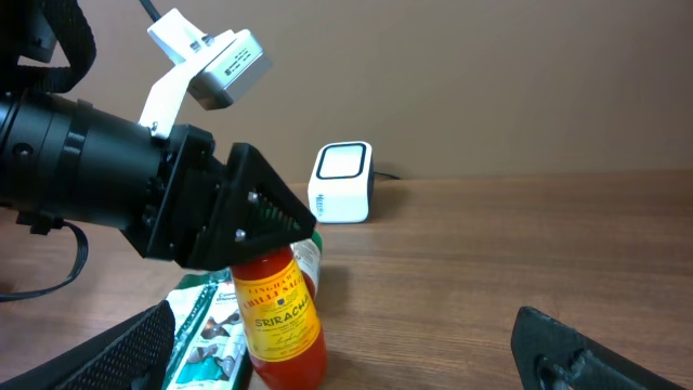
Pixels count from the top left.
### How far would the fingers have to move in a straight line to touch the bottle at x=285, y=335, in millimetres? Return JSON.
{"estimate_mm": 162}

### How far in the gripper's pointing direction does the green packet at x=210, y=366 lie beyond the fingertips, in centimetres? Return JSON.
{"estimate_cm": 13.8}

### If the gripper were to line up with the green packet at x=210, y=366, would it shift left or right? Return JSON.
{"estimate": "left"}

